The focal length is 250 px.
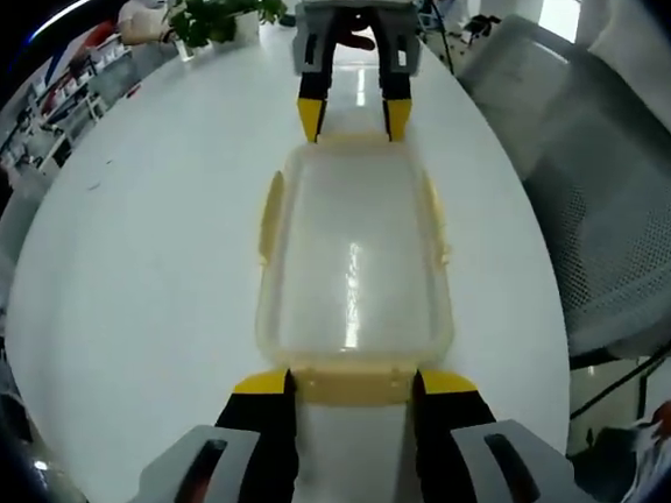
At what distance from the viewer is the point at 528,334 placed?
121 millimetres

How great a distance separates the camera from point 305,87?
0.167m

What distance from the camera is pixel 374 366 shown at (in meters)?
0.116

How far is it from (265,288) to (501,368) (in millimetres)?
159

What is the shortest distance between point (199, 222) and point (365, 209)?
135 mm

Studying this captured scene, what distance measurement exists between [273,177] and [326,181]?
0.045 m

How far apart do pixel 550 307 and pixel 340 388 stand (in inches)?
6.23

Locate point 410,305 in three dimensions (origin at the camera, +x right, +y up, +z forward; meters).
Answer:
(0.044, -0.032, 0.140)

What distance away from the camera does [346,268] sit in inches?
6.09

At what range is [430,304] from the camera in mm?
140

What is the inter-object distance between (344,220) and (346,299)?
0.188 ft

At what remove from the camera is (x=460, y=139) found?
0.215 meters

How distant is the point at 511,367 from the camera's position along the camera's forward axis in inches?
4.46

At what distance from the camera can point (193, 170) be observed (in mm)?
220

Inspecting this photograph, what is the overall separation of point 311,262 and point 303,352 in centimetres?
5.7

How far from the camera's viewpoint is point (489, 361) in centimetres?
11.8

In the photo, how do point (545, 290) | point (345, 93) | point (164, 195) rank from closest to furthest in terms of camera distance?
point (545, 290) → point (164, 195) → point (345, 93)

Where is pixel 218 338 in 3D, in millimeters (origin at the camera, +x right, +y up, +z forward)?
(-75, -54, 138)

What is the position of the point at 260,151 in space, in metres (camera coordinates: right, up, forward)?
(-0.074, 0.097, 0.220)

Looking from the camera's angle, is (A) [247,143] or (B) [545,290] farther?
(A) [247,143]

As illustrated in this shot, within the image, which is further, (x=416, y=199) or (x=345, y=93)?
(x=345, y=93)

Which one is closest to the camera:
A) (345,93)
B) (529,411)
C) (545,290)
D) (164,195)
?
(529,411)

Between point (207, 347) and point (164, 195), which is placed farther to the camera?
point (164, 195)
